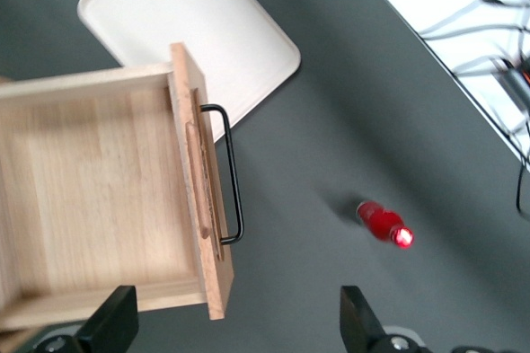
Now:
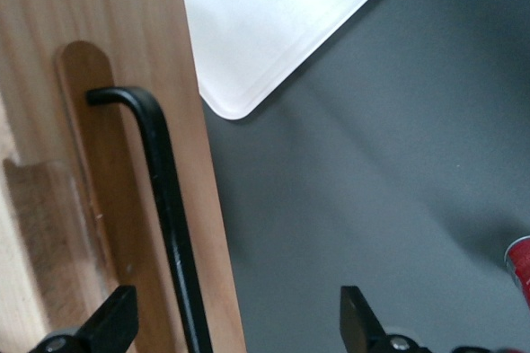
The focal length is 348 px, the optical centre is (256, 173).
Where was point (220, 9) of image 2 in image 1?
hidden
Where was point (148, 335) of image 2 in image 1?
[216, 208]
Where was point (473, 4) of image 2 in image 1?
[326, 90]
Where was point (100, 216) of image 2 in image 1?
[206, 150]
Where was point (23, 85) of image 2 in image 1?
[193, 98]
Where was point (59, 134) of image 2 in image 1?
[198, 117]
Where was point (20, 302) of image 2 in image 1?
[85, 246]
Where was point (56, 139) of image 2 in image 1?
[197, 118]
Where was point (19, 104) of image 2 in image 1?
[193, 104]
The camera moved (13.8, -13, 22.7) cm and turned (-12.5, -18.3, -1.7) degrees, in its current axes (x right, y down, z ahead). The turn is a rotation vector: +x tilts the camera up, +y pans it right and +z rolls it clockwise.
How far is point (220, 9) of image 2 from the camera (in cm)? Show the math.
Match in image 1: hidden, so can't triangulate
Estimated depth ≈ 38.3 cm
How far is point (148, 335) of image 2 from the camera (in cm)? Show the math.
Match in image 1: (216, 208)
Lens distortion: small
Corrected for the turn = (216, 208) rotated by (12.5, 18.3, 1.7) degrees = (329, 132)
Shift in y = 132 - 335 = -203 px
Pixels from centre = 132 - 173 = -41 px
Depth = (focal length × move down - pixels from centre × move ahead) / shift = (348 × (-13) - (-41) × 22.7) / (-203) = (-4524 - (-930.7)) / (-203) = -3593.3 / (-203) = 17.7 cm
